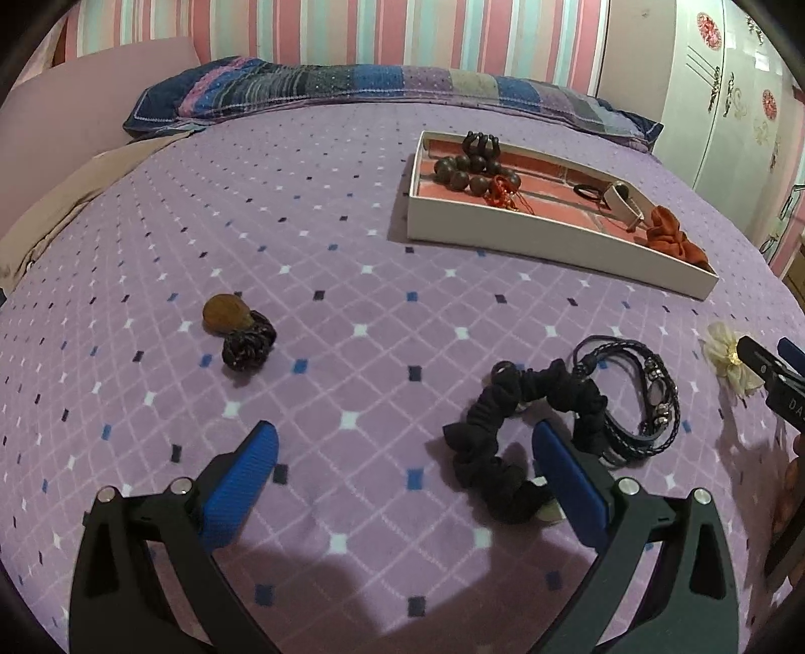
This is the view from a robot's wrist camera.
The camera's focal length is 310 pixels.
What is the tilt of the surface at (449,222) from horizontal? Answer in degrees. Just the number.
87

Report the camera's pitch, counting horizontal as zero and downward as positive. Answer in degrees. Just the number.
48

